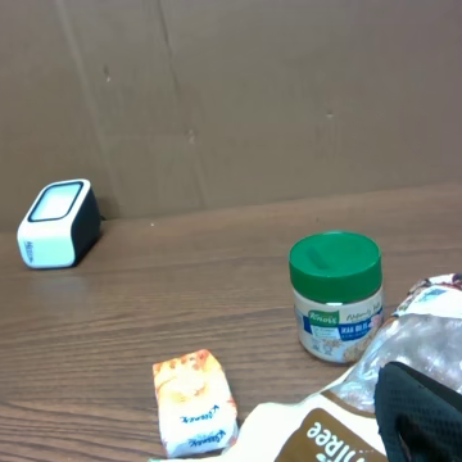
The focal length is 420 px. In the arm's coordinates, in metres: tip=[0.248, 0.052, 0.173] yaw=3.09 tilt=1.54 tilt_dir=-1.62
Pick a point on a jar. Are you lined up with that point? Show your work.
Jar: pixel (336, 276)
Spot straight below the gripper: below the image
Error right in the image ~ 0.089 m
Error up in the image ~ 0.176 m
Image right, in the arm's axes = (cos(yaw), sin(yaw)) = (cos(3.09), sin(3.09)) = (-0.999, 0.052)
Image up, in the arm's axes = (-sin(yaw), cos(yaw)) = (-0.052, -0.999)
Move = error right * image right + error up * image up = 0.089 * (-0.999, 0.052) + 0.176 * (-0.052, -0.999) = (-0.098, -0.171) m
Goal = tip + move = (0.248, 0.052) + (-0.098, -0.171) = (0.150, -0.119) m
Length of the move = sqrt((-0.098)**2 + (-0.171)**2) = 0.197 m
Lined up (within 0.02 m)? 0.197 >= 0.02, so no
